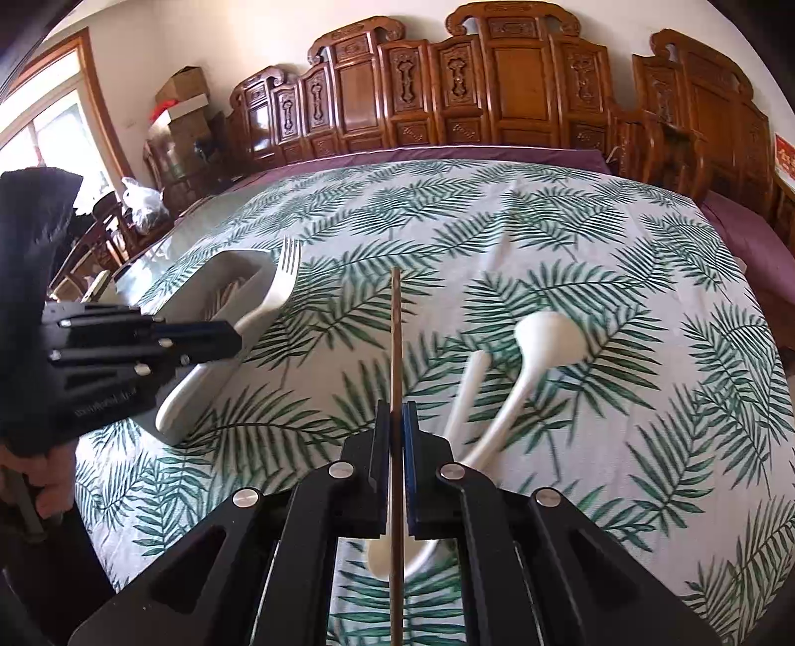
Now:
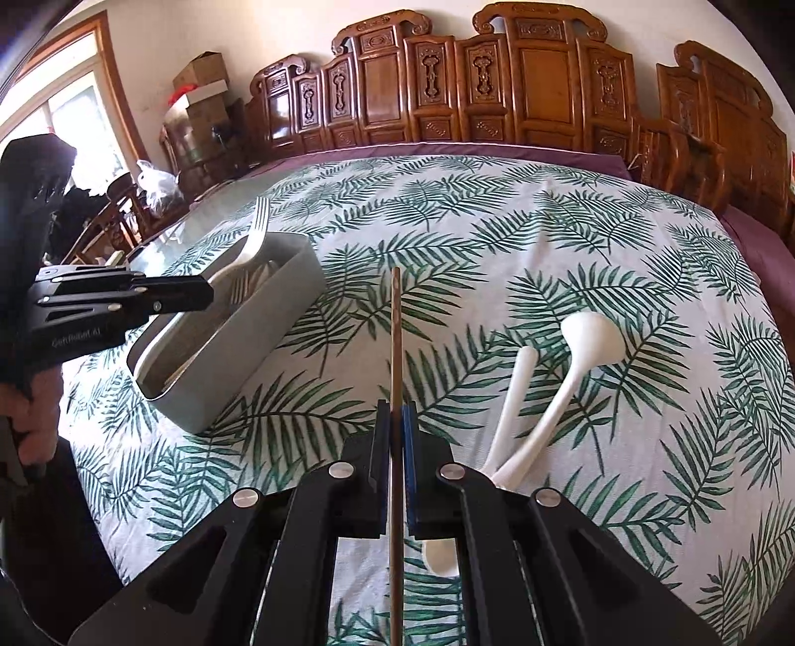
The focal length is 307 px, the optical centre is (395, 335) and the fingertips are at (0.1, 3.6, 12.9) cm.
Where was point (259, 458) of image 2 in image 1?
[226, 467]
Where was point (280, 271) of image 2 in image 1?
[244, 286]
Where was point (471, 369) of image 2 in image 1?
[422, 376]
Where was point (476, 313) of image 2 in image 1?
[431, 319]
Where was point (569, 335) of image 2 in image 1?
[522, 337]
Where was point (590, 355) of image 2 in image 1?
[544, 356]
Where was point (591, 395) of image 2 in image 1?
[548, 397]
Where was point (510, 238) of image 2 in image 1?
[471, 241]
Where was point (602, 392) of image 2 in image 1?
[561, 394]
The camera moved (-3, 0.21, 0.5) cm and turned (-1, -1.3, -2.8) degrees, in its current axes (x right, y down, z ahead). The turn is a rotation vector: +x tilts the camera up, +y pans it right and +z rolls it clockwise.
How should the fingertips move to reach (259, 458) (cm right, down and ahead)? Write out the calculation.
In image 1: (226, 467)
Lens distortion: too large to triangulate
Estimated depth ~ 18.8 cm
Right of the camera ~ -9.6 cm
Down from the camera ~ 8.7 cm
Offset = (right, down, depth) - fingertips = (-9.6, 8.7, 18.8) - (0.1, 3.6, 12.9) = (-9.7, 5.1, 5.9) cm
Would the fingertips close on that exact spot? no
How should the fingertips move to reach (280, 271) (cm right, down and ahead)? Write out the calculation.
In image 1: (244, 286)
Lens distortion: too large to triangulate
Estimated depth ~ 24.1 cm
Right of the camera ~ -9.7 cm
Down from the camera ~ -5.4 cm
Offset = (right, down, depth) - fingertips = (-9.7, -5.4, 24.1) - (0.1, 3.6, 12.9) = (-9.8, -9.0, 11.2) cm
Would the fingertips close on that exact spot? no
